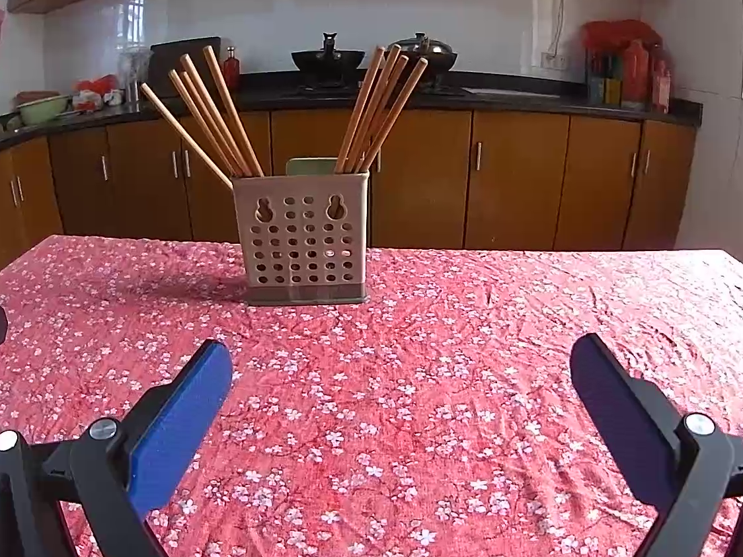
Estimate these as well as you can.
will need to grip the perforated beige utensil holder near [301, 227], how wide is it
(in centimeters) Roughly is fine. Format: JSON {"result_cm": 13}
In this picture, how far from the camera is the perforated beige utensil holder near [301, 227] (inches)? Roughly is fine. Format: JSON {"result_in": 15}
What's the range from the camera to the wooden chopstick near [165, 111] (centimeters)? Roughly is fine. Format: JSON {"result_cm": 33}
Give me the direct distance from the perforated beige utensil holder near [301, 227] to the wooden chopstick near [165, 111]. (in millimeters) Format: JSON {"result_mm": 177}
